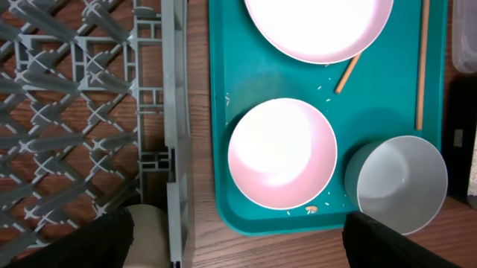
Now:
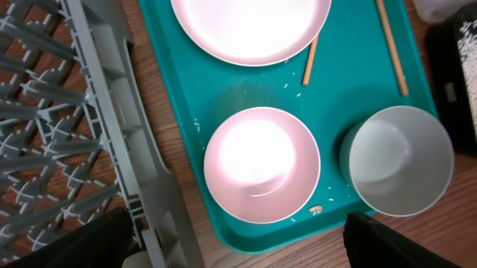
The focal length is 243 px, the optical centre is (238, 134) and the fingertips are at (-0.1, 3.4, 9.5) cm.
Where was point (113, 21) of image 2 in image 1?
out of view
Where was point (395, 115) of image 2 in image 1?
[409, 144]
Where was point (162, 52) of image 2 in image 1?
[216, 18]
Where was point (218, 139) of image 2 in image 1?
[250, 118]
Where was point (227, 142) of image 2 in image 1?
[255, 123]
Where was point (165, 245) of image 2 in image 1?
[181, 203]
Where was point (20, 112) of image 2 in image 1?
[61, 30]
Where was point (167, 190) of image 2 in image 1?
[187, 153]
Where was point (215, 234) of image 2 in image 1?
[215, 206]
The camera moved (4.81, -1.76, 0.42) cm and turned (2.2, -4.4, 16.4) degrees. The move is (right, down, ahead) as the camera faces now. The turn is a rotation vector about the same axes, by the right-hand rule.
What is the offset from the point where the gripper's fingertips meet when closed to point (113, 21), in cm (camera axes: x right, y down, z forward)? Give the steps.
In image 1: out of view, so can't triangulate
Estimated depth ~ 24.0 cm
Right of the camera ~ -12.5 cm
Down from the camera ~ -11.3 cm
From the fingertips = (right, down, depth) - fingertips = (-12.5, -11.3, 24.0) - (-0.1, 3.4, 9.5) = (-12.4, -14.7, 14.5) cm
If I closed now, would that point be between the fingertips? no
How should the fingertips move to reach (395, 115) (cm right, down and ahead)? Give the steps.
In image 1: (409, 144)
Lens distortion: small
With the camera's turn undone = (409, 144) rotated by (-2.2, 4.4, -16.4) degrees = (435, 100)
Shift in x = 435 - 395 = 40 px
Pixels from centre = 435 - 238 = 197 px
Depth = (focal length * move right - pixels from centre * move ahead) / shift = (243 * 4.81 - 197 * 0.42) / 40 = (1168.83 - 82.74) / 40 = 1086.09 / 40 = 27.2 cm
Right of the camera = (x - centre x) * depth / focal length = (395 - 238) * 27.2 / 243 = 17.6 cm
Down from the camera = (y - centre y) * depth / focal length = (115 - 134) * 27.2 / 243 = -2.1 cm
From the fingertips = (right, down, depth) - fingertips = (17.6, -2.1, 27.2) - (-0.1, 3.4, 9.5) = (17.7, -5.5, 17.7) cm
If I closed now, would that point be between the fingertips? no
